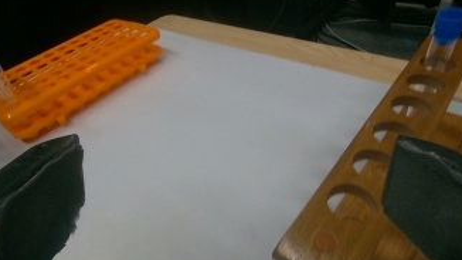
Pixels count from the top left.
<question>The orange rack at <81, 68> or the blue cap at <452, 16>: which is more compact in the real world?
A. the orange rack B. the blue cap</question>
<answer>B.</answer>
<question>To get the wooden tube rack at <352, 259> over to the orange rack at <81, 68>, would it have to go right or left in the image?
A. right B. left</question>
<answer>B.</answer>
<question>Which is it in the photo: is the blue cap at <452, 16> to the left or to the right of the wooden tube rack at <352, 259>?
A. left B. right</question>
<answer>B.</answer>
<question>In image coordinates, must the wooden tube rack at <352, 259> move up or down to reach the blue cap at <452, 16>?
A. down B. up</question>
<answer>B.</answer>
